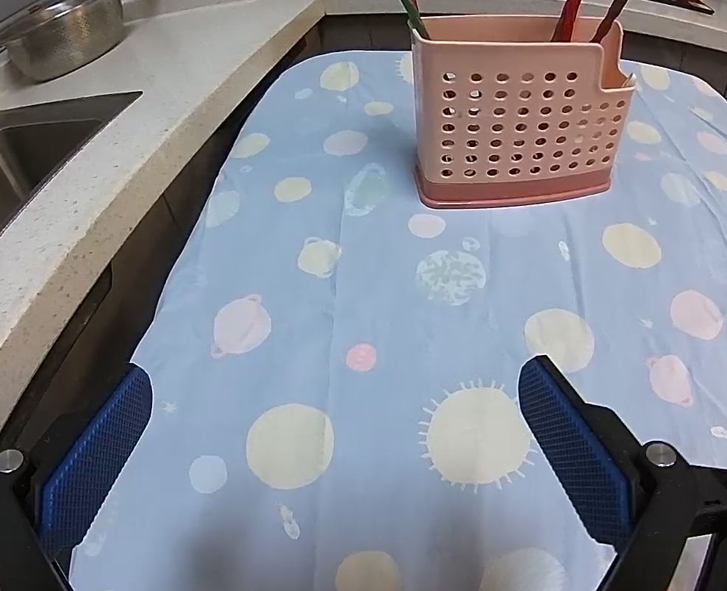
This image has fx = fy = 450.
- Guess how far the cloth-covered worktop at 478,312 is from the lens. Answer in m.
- 0.301m.
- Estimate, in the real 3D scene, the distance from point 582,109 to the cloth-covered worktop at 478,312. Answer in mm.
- 178mm.
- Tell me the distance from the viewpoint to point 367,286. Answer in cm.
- 32.2cm.
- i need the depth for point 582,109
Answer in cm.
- 30.0cm.
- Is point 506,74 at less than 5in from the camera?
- No.
